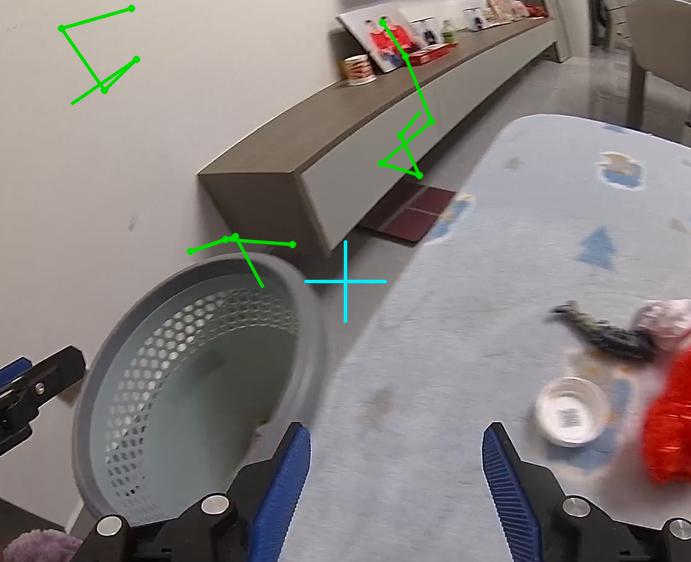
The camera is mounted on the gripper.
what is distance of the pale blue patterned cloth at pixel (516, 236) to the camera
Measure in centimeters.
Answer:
28.7 cm
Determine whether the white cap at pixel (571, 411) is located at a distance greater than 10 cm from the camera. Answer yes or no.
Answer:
yes
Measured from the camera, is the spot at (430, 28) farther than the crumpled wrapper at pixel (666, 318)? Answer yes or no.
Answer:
yes
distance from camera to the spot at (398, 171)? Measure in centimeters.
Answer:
88.3 cm
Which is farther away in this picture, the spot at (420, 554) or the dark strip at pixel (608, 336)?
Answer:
the dark strip at pixel (608, 336)
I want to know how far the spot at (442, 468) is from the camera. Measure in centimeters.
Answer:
17.7 cm
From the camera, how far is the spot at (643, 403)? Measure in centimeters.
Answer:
16.1 cm
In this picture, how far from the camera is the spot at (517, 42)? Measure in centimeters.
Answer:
138.9 cm
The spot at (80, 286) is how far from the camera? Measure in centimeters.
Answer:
62.8 cm
